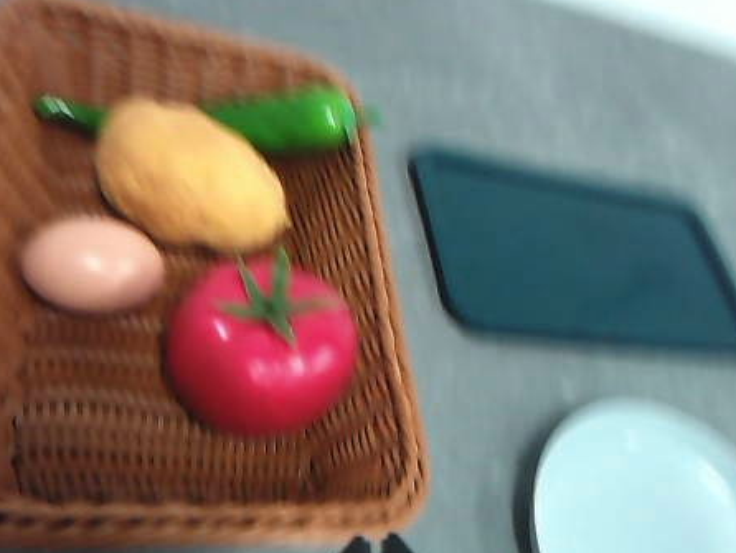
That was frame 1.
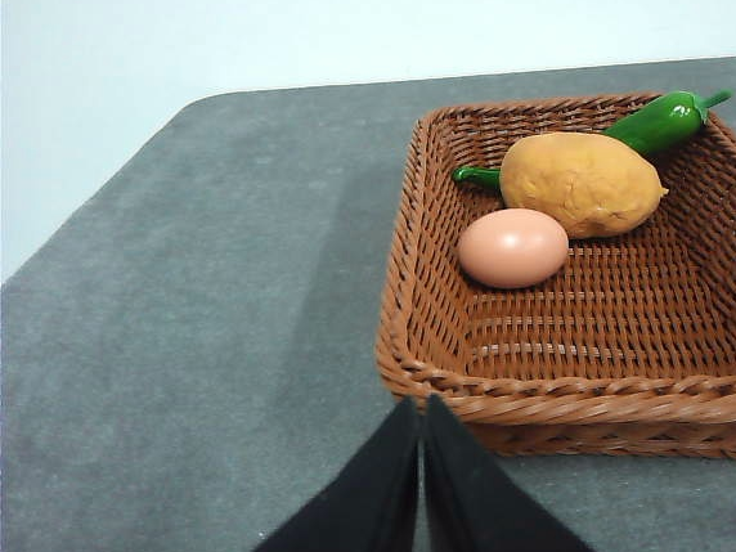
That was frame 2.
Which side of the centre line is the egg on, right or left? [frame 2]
Right.
